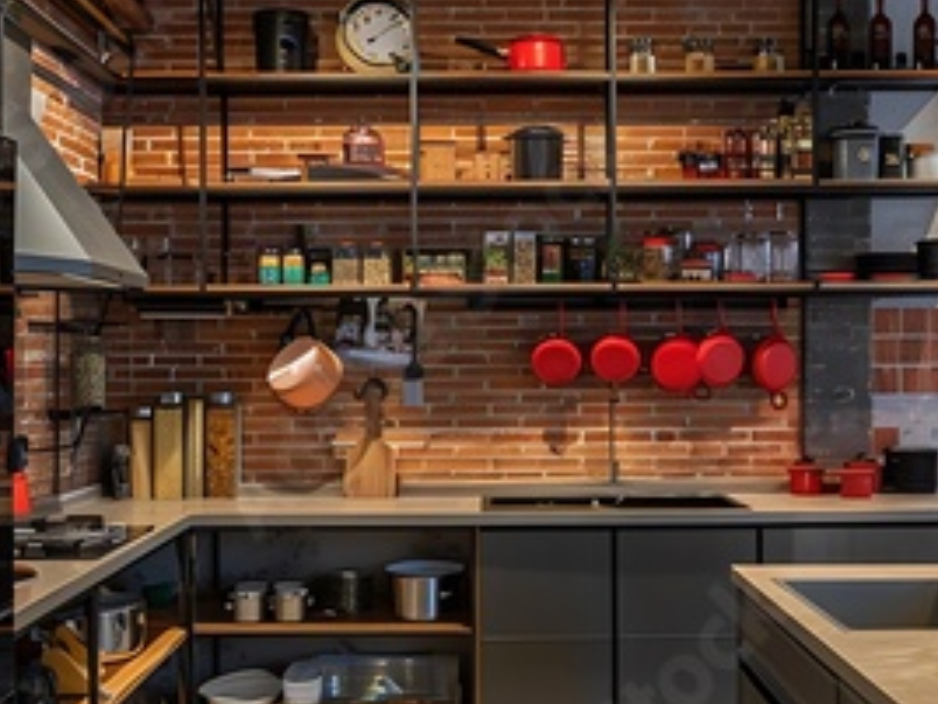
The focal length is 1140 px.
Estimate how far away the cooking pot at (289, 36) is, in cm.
432.0
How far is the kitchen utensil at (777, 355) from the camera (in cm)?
443.8
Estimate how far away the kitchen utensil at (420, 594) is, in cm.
403.1
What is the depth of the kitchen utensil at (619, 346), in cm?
441.4
